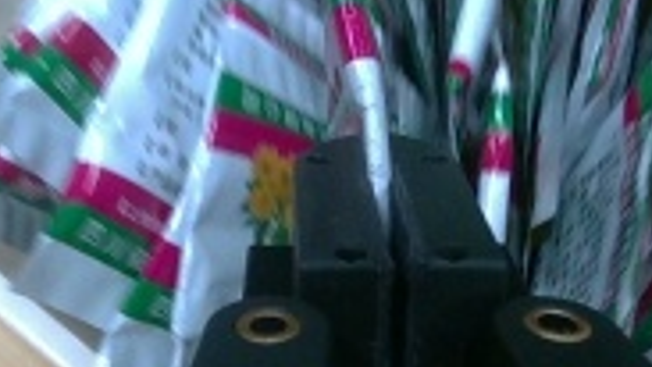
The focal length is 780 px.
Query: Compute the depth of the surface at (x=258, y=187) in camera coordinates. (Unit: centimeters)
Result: That's 13 centimeters.
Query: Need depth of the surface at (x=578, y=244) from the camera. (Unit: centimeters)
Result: About 13 centimeters from the camera.
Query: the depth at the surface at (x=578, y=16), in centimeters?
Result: Around 14 centimeters.
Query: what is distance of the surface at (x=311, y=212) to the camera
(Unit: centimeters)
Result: About 9 centimeters from the camera.
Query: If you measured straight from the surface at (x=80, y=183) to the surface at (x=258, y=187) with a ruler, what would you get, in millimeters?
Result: 29 millimeters
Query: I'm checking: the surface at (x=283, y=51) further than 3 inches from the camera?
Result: Yep.
